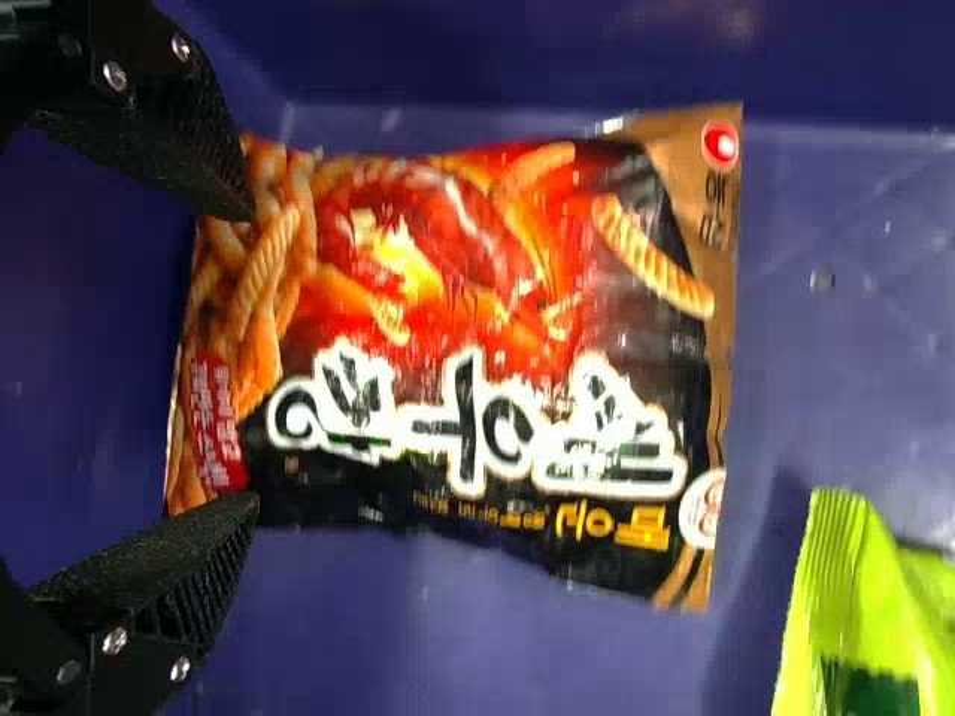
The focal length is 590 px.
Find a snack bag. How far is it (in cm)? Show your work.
Pixel: (478, 330)
Opposite edges: (184, 326), (729, 359)
Size in pixels = √((729 − 184)² + (359 − 326)²) = 546 px
Actual size ≈ 19.3 cm
Distance from the camera = focal length × actual size / size in pixels = 590 × 19.3 / 546 = 20.9 cm
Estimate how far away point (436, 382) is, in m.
0.191
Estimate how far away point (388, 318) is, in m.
0.196
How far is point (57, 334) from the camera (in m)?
0.197
